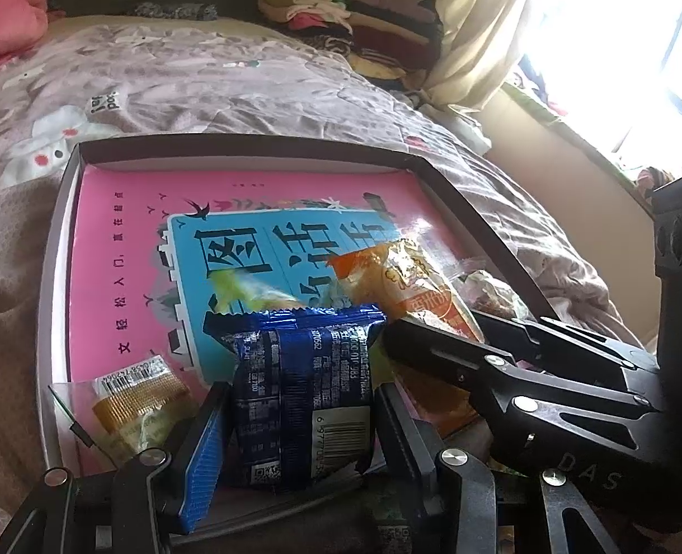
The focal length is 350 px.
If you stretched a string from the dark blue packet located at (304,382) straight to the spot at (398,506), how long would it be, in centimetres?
5.3 centimetres
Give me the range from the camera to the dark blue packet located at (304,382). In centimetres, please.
10.6 centimetres
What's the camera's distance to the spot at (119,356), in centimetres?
12.4 centimetres
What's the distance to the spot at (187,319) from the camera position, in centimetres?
15.1 centimetres
